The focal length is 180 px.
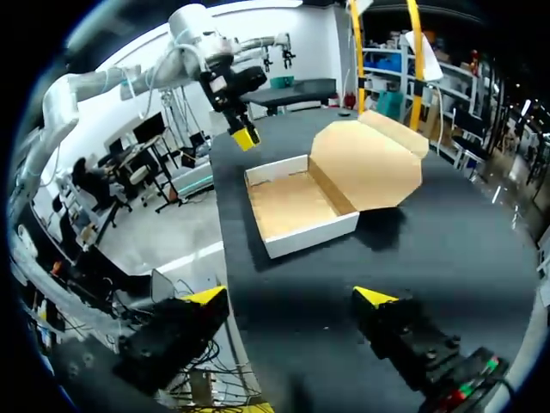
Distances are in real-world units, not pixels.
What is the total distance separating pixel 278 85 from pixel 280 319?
243.1cm

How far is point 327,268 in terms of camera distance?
0.246 metres

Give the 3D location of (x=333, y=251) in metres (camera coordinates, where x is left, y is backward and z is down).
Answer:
(-0.070, -0.262, 0.046)

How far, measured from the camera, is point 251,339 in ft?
0.623

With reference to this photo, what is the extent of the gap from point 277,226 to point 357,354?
0.758 ft

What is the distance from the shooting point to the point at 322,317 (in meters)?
0.199

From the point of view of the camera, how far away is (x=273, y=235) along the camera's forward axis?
29.3 centimetres

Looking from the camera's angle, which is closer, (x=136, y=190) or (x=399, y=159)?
(x=399, y=159)

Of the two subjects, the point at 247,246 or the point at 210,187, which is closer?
the point at 247,246

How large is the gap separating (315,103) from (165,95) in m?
2.999

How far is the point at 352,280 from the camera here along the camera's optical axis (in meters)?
0.227

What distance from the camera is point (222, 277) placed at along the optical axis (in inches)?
42.40

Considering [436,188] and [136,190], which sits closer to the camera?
[436,188]

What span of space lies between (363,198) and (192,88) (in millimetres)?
3106

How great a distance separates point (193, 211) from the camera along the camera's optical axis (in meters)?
1.584

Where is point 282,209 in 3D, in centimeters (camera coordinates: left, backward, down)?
(0.9, -33.1, -2.0)

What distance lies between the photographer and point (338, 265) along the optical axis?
24.6cm

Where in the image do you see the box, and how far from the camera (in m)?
[296, 206], 0.333 m
